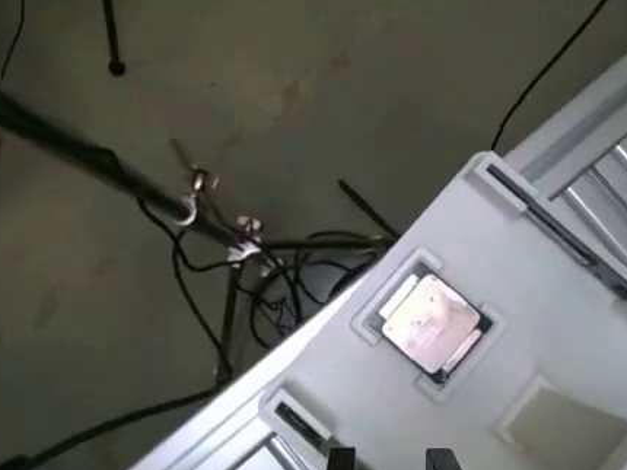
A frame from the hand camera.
nearer the camera? the white tray located at (541, 333) or point (255, 153) -> The white tray located at (541, 333).
nearer the camera? point (149, 186) or point (467, 241) -> Point (467, 241).
nearer the camera? point (133, 78) or point (430, 283) -> Point (430, 283).
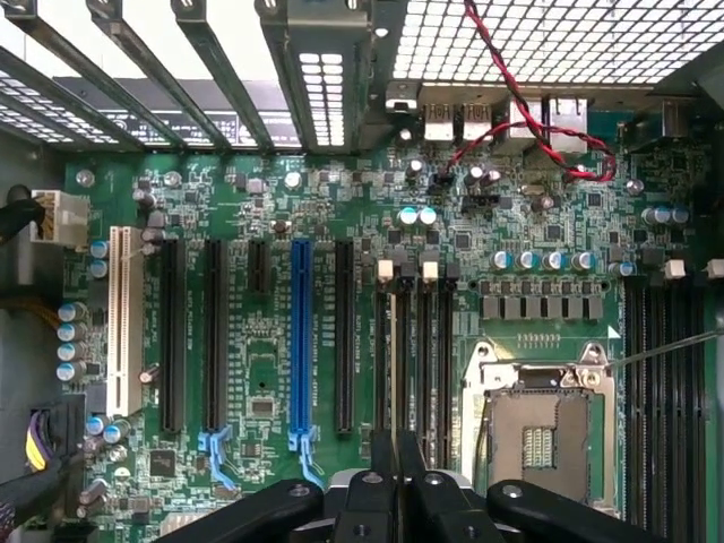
nearer the camera? the white end clips located at (385, 270) or point (307, 85) -> Point (307, 85).
